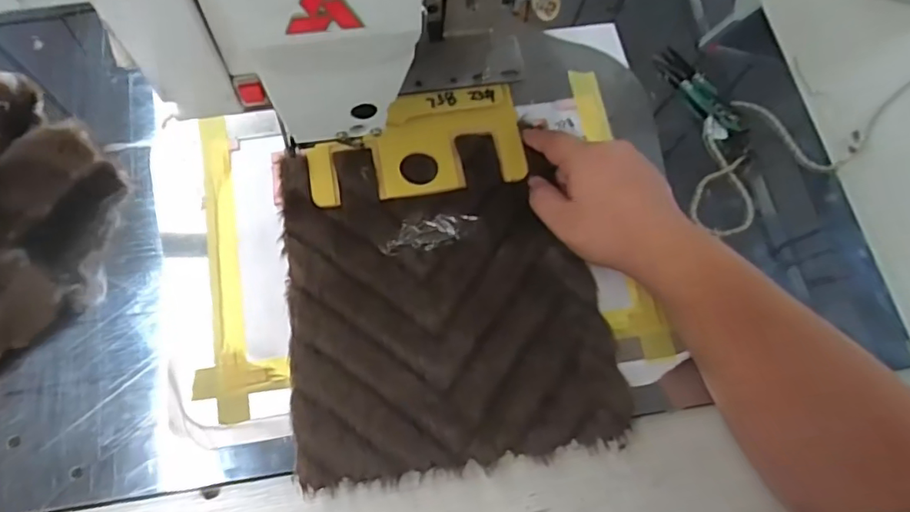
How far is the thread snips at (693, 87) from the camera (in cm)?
48.4
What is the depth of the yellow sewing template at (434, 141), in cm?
45.0
